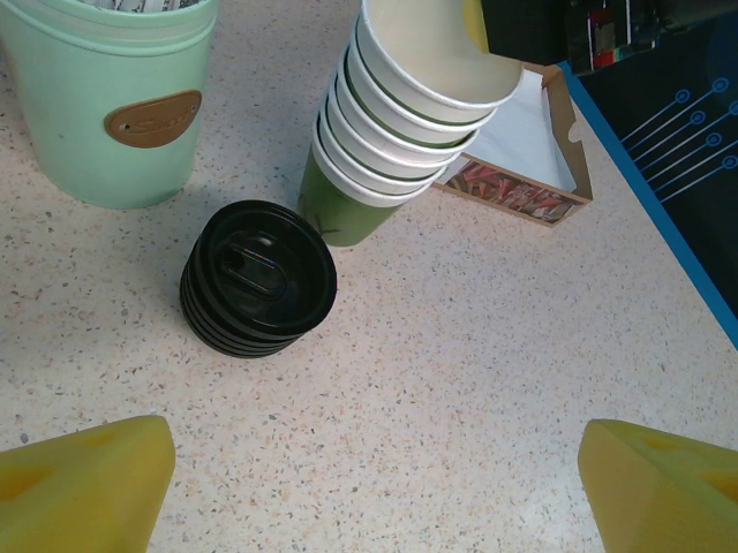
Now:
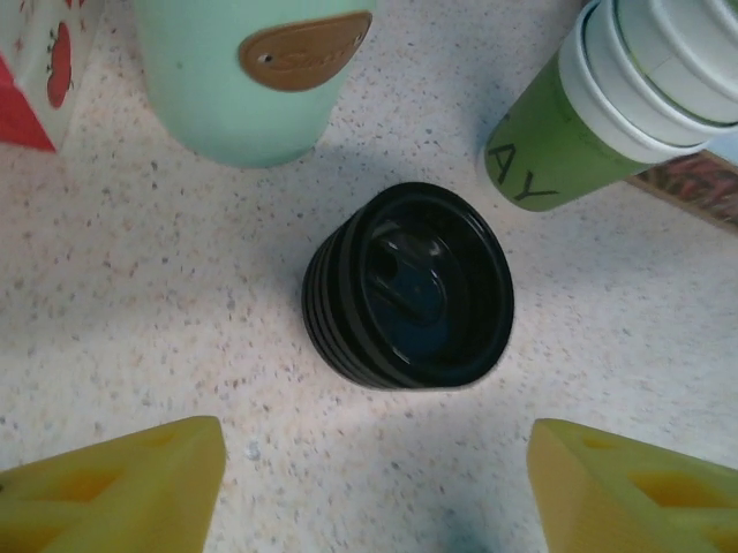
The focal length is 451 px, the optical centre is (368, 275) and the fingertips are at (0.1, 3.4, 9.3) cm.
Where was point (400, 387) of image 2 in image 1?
[267, 349]
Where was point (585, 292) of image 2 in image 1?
[415, 273]
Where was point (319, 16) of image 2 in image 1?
[159, 96]
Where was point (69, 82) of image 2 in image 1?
out of view
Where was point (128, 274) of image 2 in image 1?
[34, 298]
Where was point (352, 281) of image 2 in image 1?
[205, 273]
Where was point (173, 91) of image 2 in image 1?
[59, 155]
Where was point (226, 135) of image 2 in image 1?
[106, 184]
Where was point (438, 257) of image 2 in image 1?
[272, 247]
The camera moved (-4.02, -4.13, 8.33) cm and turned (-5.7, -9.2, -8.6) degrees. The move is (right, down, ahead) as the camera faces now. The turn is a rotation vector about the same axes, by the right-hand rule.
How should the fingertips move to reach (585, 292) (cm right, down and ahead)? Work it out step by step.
Same point in image 1: (415, 273)
Lens distortion: small
With the camera's turn undone = (415, 273) rotated by (5.7, 9.2, 8.6) degrees = (493, 240)
Disparity in x = 493 − 585 = -92 px
Pixels from centre = 493 − 368 = 125 px
Depth = (focal length × move right − pixels from centre × move ahead) / disparity = (451 × (-4.02) − 125 × 8.33) / (-92) = (-1813.02 − 1041.25) / (-92) = -2854.27 / (-92) = 31.0 cm
Right of the camera = (x − centre x) × depth / focal length = (585 − 368) × 31.0 / 451 = 14.9 cm
Down from the camera = (y − centre y) × depth / focal length = (292 − 275) × 31.0 / 451 = 1.2 cm
Offset = (right, down, depth) − fingertips = (14.9, 1.2, 31.0) − (0.1, 3.4, 9.3) = (14.8, -2.2, 21.7) cm
Between the fingers? no
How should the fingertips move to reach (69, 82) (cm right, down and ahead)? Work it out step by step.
Same point in image 1: out of view, so can't triangulate
Depth ≈ 21.9 cm
Right of the camera ≈ -14.8 cm
Down from the camera ≈ -9.6 cm
Offset = (right, down, depth) − fingertips = (-14.8, -9.6, 21.9) − (0.1, 3.4, 9.3) = (-14.9, -13.0, 12.6) cm
Between the fingers? no
